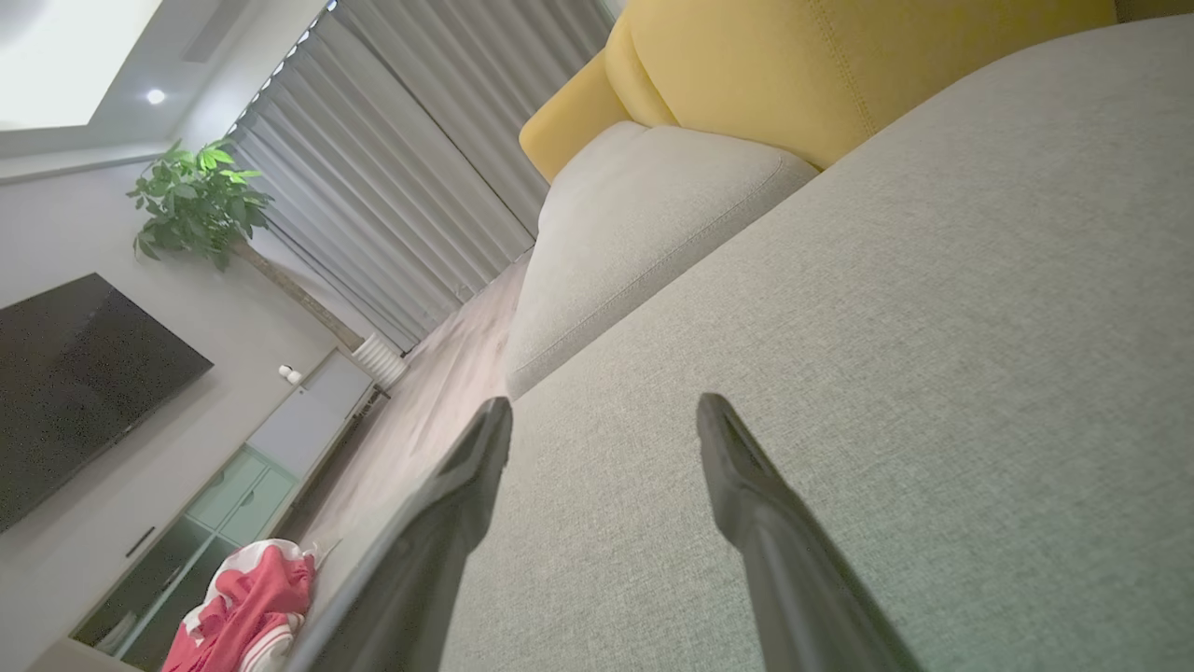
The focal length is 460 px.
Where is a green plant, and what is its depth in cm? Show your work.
Location: (197, 197)
Edges: (146, 254), (236, 171)
Apparent span = √((236 - 146)² + (254 - 171)²) = 122 px
True span ≈ 76.8 cm
Distance from the camera = focal length × true span / apparent span = 460 × 76.8 / 122 = 289.6 cm
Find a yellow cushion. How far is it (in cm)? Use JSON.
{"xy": [582, 110], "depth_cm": 259.1}
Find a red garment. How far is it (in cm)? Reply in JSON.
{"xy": [246, 619], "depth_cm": 42.2}
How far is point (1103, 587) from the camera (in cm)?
12.0
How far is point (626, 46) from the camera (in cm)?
146.7
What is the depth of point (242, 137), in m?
3.367
